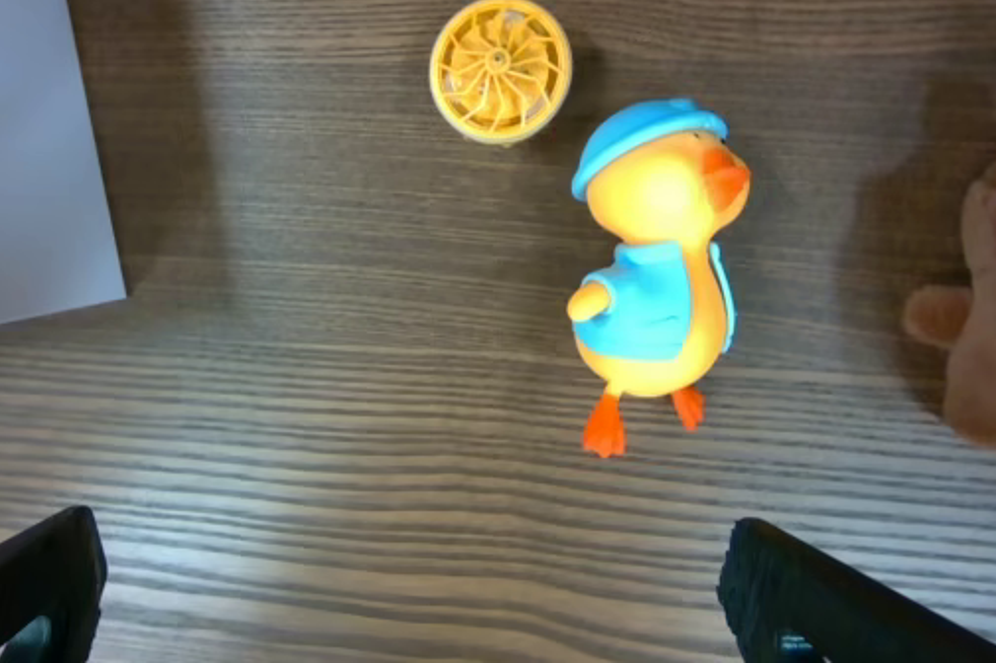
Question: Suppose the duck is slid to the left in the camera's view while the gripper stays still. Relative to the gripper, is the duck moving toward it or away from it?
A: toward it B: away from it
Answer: A

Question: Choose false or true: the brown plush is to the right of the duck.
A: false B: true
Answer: B

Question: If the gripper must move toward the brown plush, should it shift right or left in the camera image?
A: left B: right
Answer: B

